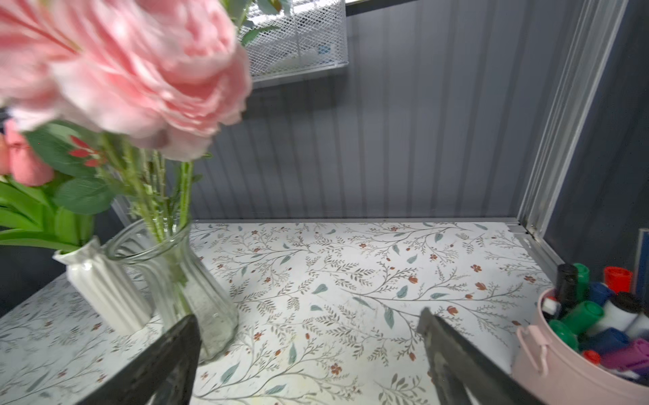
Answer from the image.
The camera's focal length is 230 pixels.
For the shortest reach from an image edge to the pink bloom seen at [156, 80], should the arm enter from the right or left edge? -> left
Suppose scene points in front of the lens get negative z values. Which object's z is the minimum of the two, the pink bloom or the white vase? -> the white vase
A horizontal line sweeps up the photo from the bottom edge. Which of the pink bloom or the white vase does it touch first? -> the white vase
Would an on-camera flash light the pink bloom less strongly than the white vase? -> no
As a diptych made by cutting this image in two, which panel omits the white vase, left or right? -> right
